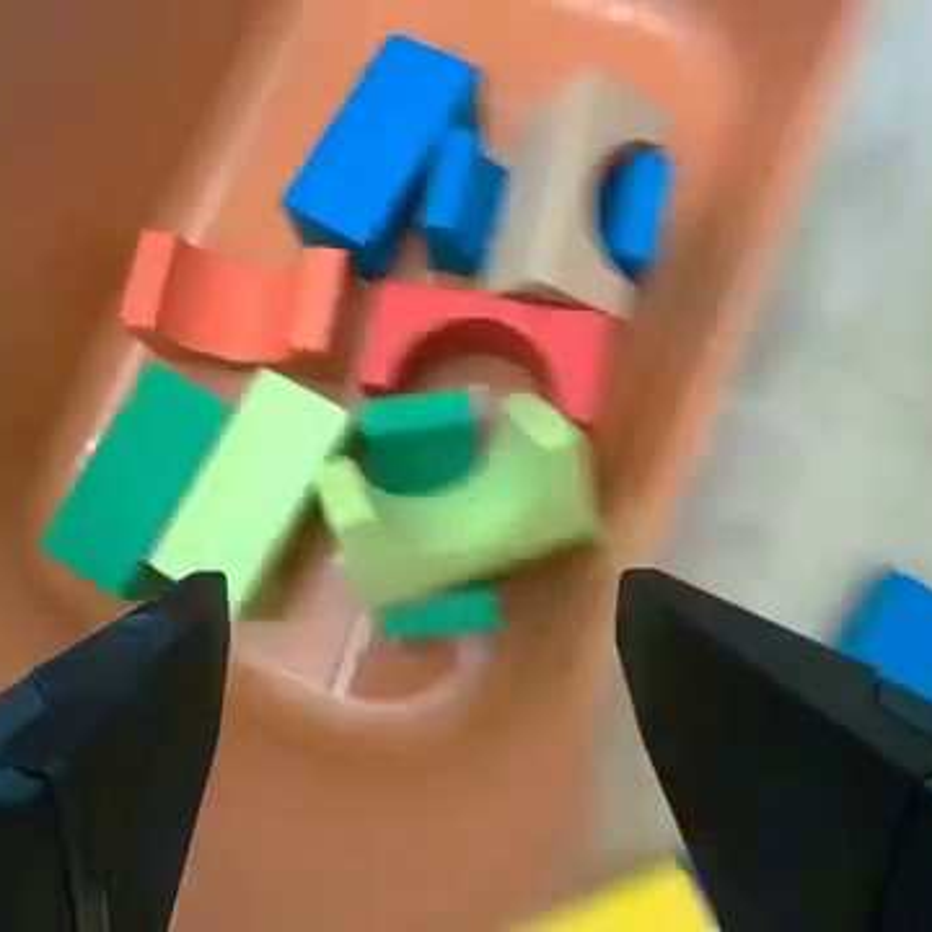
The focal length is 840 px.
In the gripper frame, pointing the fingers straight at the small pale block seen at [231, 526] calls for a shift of 4 cm left and 3 cm down.
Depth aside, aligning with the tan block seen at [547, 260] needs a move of 4 cm right and 3 cm up.
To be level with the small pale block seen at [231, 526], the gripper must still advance 10 cm.
